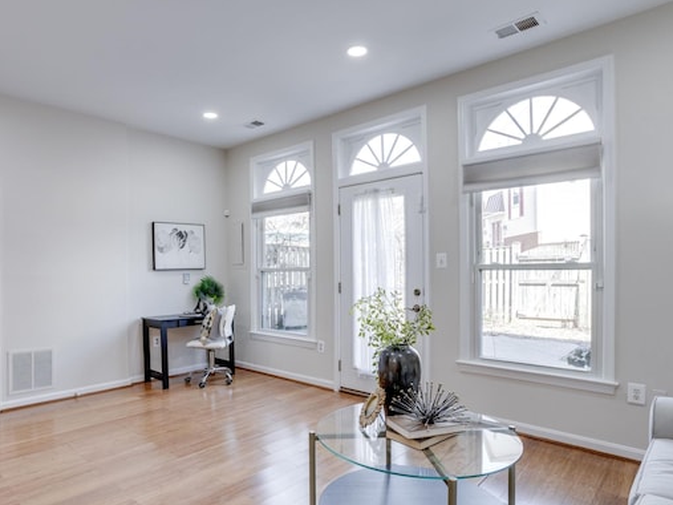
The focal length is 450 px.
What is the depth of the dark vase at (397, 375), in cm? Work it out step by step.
Edge pixels: (391, 344), (399, 414)
Real size ~ 31.1 cm
Apparent size = sqrt((399 - 391)**2 + (414 - 344)**2) = 70 px
Distance from the camera = focal length * real size / apparent size = 450 * 31.1 / 70 = 199.9 cm
